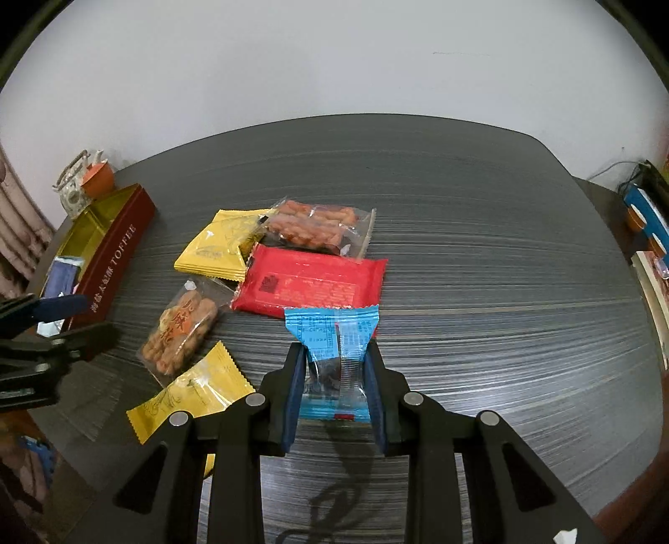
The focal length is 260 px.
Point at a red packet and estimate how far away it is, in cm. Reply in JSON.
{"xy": [282, 278], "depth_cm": 18.4}
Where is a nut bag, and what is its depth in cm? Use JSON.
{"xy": [182, 327], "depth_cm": 16.7}
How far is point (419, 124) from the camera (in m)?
0.339
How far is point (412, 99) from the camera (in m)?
0.340
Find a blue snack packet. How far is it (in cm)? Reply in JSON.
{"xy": [335, 337], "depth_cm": 11.0}
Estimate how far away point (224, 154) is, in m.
0.344
